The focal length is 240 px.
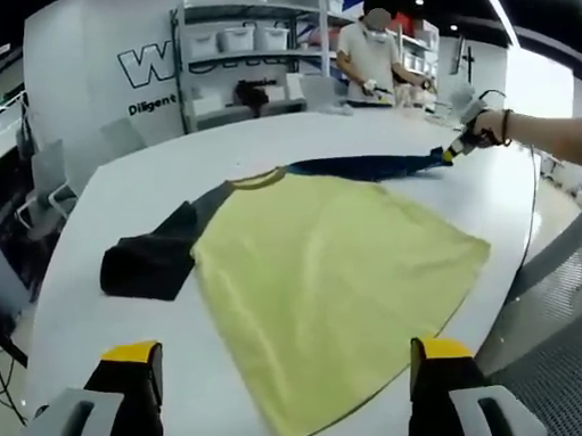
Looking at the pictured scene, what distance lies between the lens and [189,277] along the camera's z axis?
0.277 metres

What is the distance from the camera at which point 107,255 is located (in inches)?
10.00

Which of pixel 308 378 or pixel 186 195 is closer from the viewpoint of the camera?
pixel 308 378

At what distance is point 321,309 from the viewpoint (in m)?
0.229

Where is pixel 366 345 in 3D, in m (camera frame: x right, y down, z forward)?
(0.070, 0.115, 0.190)

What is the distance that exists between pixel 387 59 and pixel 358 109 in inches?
21.05

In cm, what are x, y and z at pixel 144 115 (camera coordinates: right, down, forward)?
(-153.5, -111.9, 205.1)

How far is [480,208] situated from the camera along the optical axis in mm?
385

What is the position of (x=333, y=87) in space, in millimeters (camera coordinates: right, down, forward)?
(454, -1406, 2291)

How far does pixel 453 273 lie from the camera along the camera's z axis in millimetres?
252

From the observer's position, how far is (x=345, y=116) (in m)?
1.156

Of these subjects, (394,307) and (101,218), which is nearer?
(394,307)

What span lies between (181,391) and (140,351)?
128 millimetres

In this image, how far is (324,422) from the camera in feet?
0.435

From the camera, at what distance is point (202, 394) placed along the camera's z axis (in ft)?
0.512

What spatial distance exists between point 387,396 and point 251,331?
5.53 inches

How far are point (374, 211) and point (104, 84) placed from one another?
8.916 ft

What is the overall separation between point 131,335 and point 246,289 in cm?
14.7

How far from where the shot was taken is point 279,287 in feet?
0.837

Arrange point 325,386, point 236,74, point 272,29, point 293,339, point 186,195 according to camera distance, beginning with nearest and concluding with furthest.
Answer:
point 325,386 < point 293,339 < point 186,195 < point 272,29 < point 236,74

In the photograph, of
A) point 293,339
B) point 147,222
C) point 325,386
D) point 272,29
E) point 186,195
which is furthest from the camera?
point 272,29

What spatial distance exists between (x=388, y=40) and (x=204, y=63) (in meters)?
1.780

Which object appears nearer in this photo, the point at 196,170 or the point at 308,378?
the point at 308,378
